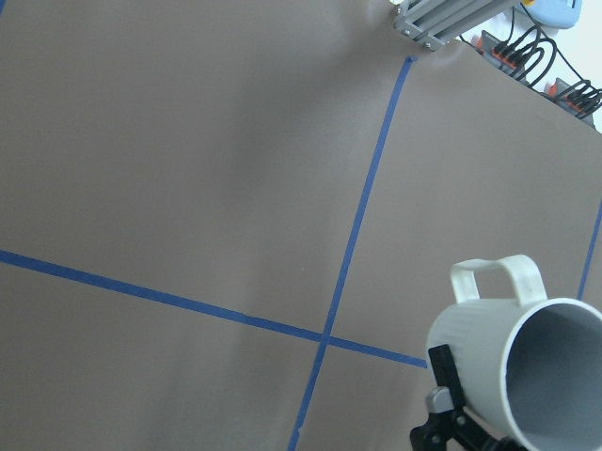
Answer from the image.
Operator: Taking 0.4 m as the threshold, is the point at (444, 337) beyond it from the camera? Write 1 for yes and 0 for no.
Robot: 0
